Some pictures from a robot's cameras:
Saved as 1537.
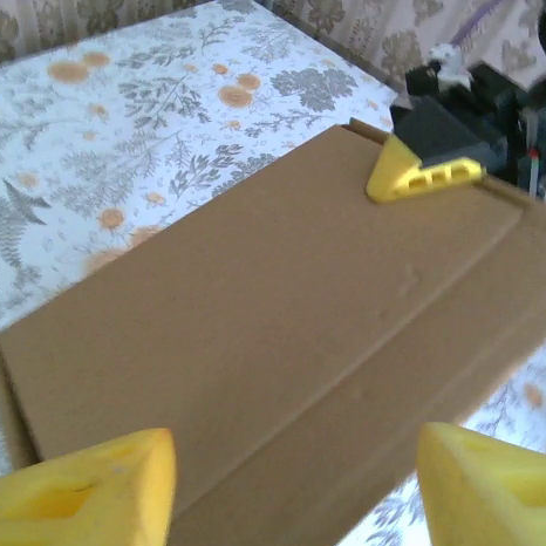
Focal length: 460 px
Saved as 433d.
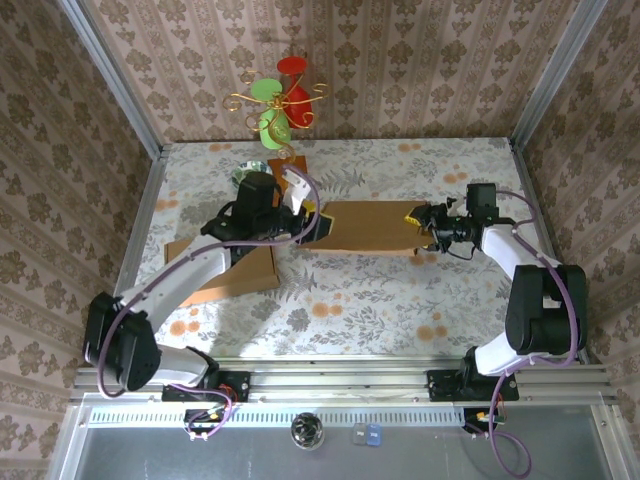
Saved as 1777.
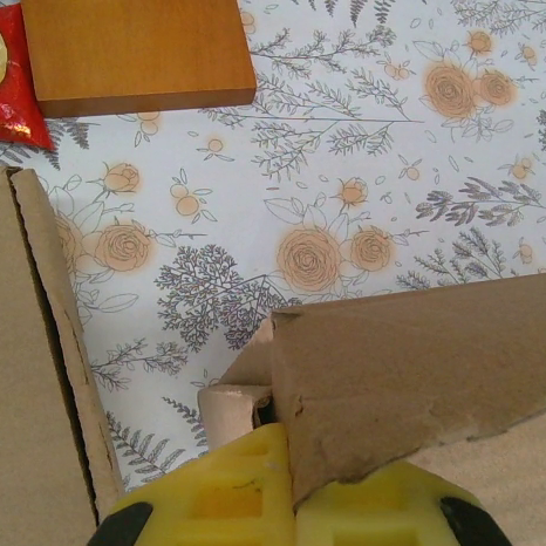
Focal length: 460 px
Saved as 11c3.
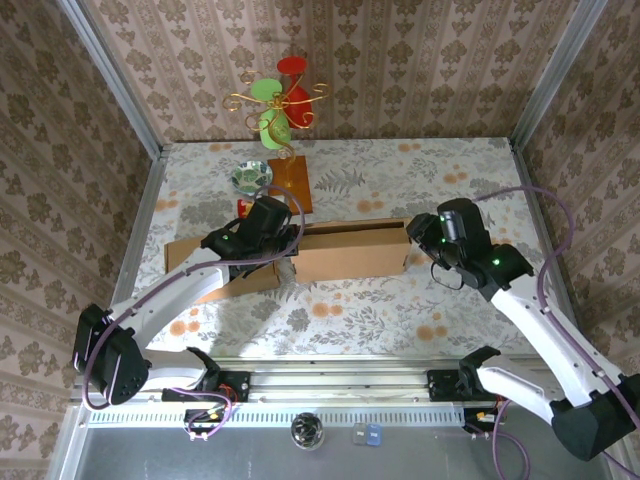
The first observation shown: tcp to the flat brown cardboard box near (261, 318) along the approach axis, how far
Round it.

13 cm

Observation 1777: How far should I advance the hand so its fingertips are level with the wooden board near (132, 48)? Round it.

22 cm

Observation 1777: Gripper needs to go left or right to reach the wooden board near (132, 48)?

left

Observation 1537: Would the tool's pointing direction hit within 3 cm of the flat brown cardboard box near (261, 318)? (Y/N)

N

